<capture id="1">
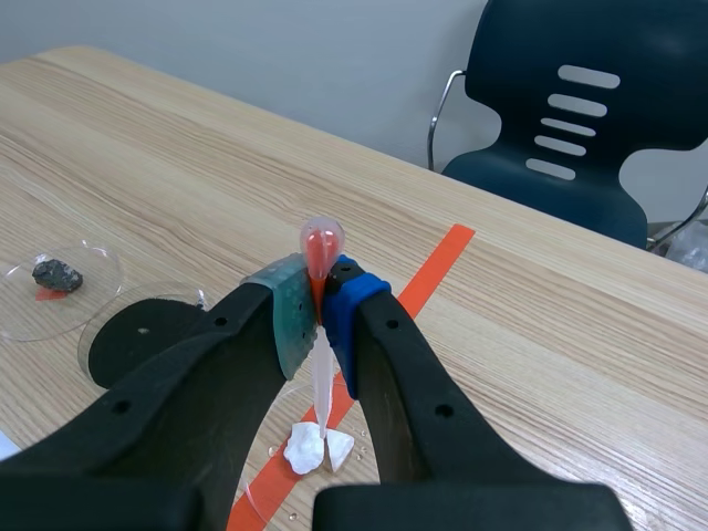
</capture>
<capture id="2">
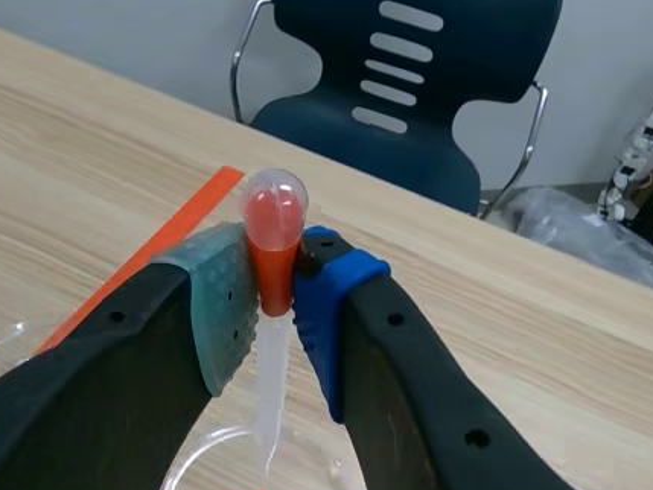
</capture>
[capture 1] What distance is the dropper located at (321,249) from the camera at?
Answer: 11.4 cm
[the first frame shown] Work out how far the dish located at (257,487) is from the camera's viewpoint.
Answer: 23.0 cm
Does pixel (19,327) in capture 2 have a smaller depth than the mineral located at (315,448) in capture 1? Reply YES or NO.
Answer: NO
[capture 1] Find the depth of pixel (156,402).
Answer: 6.0 cm
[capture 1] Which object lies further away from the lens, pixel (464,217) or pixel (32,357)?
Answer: Pixel (464,217)
